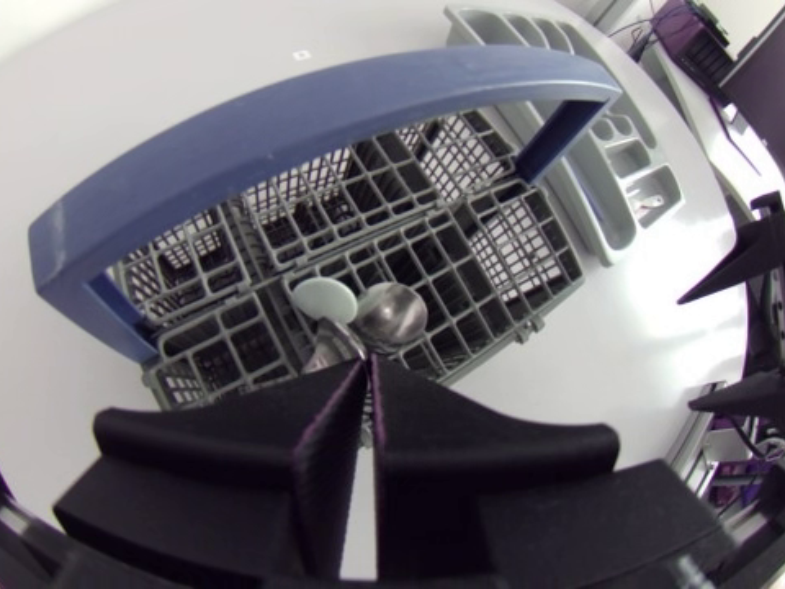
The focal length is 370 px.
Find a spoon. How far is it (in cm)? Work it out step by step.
Position in the image: (390, 311)
Edge pixels: (373, 287), (406, 344)
Apparent span = sqrt((406 - 373)^2 + (344 - 287)^2) = 66 px
Real span ≈ 2.5 cm
Depth = focal length * real span / apparent span = 370 * 2.5 / 66 = 14.0 cm
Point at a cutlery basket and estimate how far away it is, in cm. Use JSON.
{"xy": [316, 115], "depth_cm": 6.2}
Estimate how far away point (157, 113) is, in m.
0.29
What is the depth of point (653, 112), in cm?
56.4
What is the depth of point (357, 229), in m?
0.17
